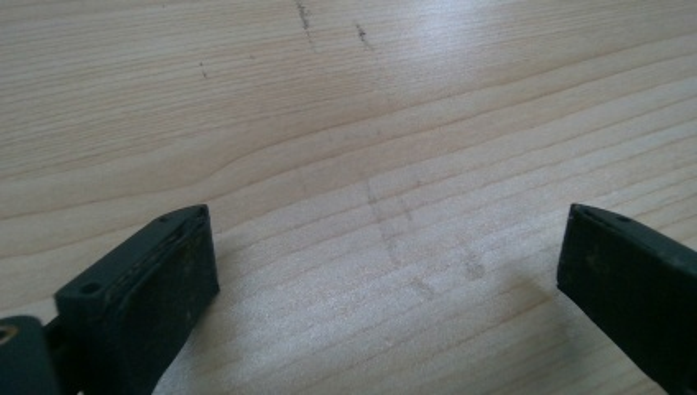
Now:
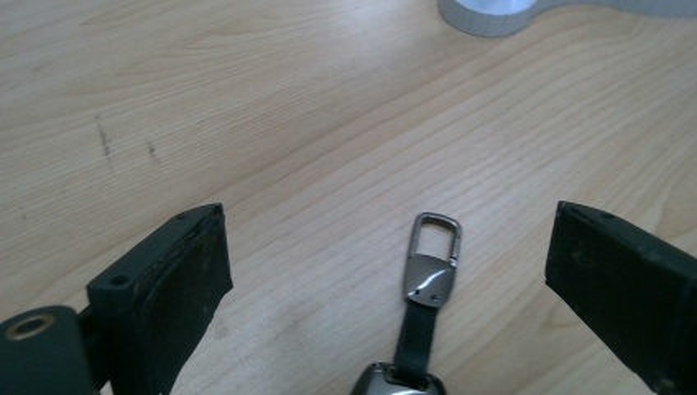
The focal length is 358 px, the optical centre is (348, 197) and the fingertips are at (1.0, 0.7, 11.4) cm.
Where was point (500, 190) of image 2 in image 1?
out of view
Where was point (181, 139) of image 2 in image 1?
[399, 29]
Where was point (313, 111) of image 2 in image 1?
[563, 32]
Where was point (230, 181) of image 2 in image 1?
[467, 88]
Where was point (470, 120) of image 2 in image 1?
out of view
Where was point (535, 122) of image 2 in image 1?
out of view
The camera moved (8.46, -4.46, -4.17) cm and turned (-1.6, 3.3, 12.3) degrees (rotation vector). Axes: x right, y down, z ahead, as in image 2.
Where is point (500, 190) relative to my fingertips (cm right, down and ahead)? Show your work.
In image 1: out of view, so can't triangulate
Estimated depth ≈ 17.4 cm
Right of the camera = (x − centre x) × depth / focal length = (500 − 348) × 17.4 / 358 = 7.4 cm
Down from the camera = (y − centre y) × depth / focal length = (190 − 197) × 17.4 / 358 = -0.3 cm
Offset = (right, down, depth) − fingertips = (7.4, -0.3, 17.4) − (1.0, 0.7, 11.4) = (6.4, -1.0, 6.0) cm
Would closing now pinch that exact spot? no
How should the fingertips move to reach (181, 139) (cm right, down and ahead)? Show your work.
In image 1: (399, 29)
Lens distortion: small
Corrected for the turn = (399, 29) rotated by (1.6, -3.3, -12.3) degrees = (341, 12)
Parallax in x = 341 − 181 = 160 px
Pixels from centre = 341 − 348 = -7 px
Depth = (focal length × move right − pixels from centre × move ahead) / parallax = (358 × 8.46 − (-7) × (-4.17)) / 160 = (3028.68 − 29.19) / 160 = 2999.49 / 160 = 18.7 cm
Right of the camera = (x − centre x) × depth / focal length = (181 − 348) × 18.7 / 358 = -8.7 cm
Down from the camera = (y − centre y) × depth / focal length = (139 − 197) × 18.7 / 358 = -3.0 cm
Offset = (right, down, depth) − fingertips = (-8.7, -3.0, 18.7) − (1.0, 0.7, 11.4) = (-9.7, -3.7, 7.3) cm
Would closing now pinch that exact spot? no
